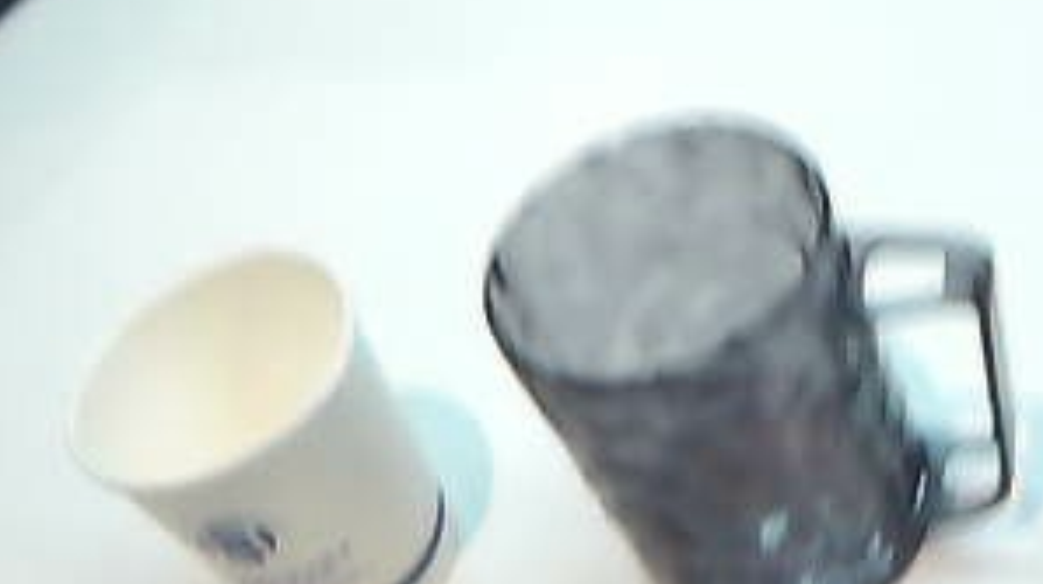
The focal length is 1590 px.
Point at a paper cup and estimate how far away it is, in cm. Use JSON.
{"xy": [264, 452], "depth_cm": 34.8}
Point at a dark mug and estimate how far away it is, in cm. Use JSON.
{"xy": [684, 319], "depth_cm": 39.5}
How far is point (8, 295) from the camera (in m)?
0.586
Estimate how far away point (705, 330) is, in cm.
39.9
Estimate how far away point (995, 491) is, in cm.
34.9
